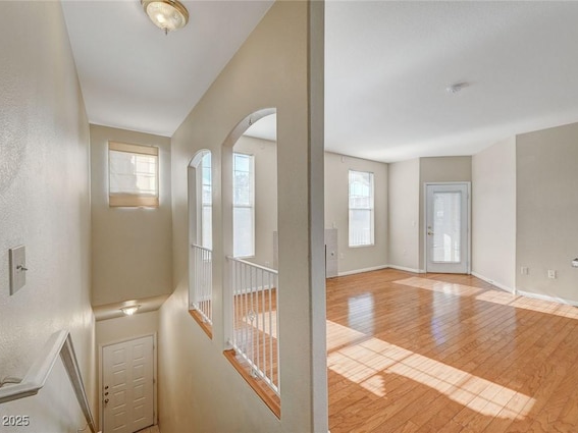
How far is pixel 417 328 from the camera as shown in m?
3.19

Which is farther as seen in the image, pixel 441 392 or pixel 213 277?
pixel 213 277

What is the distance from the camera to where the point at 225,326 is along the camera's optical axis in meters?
2.47

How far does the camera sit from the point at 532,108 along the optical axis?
11.0 ft

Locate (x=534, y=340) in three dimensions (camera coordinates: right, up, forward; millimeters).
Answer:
(2664, -1345, 2826)

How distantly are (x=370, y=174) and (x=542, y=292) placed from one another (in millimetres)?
3866

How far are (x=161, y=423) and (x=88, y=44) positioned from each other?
559 centimetres

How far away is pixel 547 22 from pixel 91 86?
3.95 metres

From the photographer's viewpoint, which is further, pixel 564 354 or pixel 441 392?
pixel 564 354

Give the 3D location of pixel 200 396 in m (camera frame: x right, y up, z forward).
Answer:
(-1.00, -2.05, 3.10)

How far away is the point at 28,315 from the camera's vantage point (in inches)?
45.2

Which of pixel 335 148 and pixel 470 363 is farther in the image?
pixel 335 148

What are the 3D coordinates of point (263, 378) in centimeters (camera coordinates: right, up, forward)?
(-18, -116, 194)

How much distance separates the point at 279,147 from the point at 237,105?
0.83 meters

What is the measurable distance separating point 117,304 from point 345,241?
434 centimetres

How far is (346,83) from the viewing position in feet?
9.19

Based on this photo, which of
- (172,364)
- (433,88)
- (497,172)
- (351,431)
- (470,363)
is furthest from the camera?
(497,172)

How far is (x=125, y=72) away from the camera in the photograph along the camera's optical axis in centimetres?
251

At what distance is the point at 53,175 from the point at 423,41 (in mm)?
2795

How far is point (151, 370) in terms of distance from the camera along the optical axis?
192 inches

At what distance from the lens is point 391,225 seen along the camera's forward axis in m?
6.78

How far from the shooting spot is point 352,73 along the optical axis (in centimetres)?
262

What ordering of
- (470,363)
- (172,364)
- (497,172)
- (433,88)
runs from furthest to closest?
(497,172), (172,364), (433,88), (470,363)
